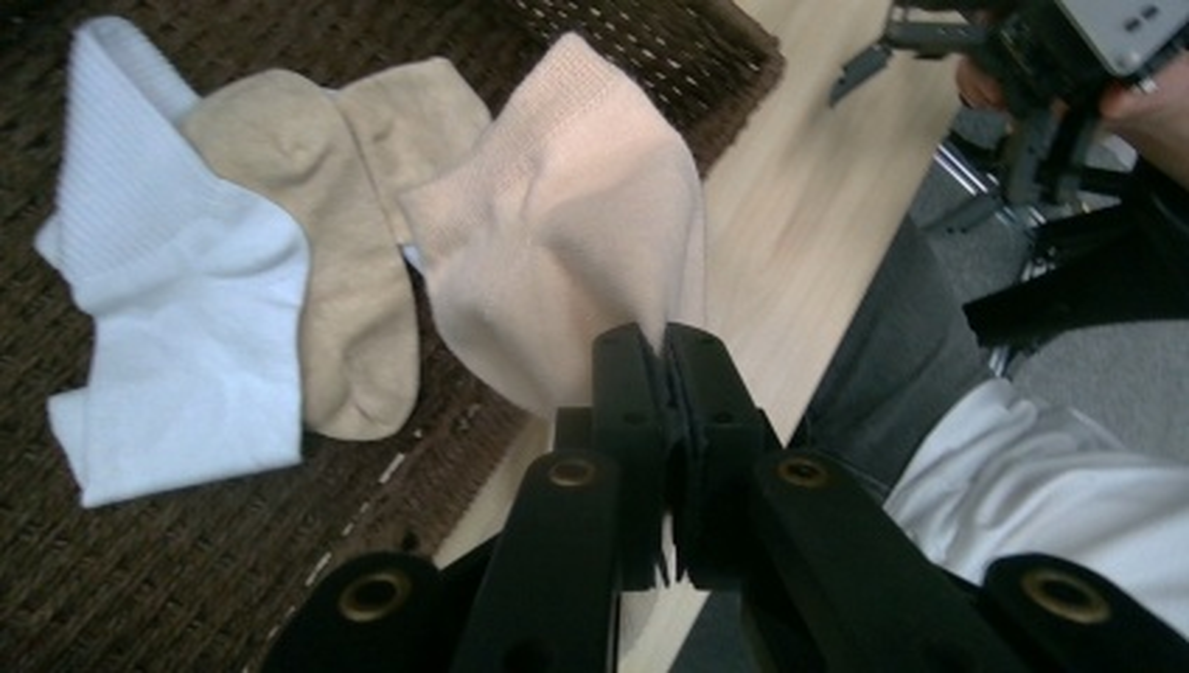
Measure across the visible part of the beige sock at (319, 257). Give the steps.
True size ≈ 16.5 cm
Edges: (245, 79), (392, 431)
Size in the image = √((392 - 245)² + (431 - 79)²) = 381 px
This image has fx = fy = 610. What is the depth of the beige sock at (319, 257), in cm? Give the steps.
Distance = focal length × true size / size in the image = 610 × 16.5 / 381 = 26.4 cm
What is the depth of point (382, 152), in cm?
28.0
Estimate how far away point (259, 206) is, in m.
0.257
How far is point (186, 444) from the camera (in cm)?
24.9
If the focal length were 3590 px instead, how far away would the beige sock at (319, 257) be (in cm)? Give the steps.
Distance = focal length × true size / size in the image = 3590 × 16.5 / 381 = 155.5 cm
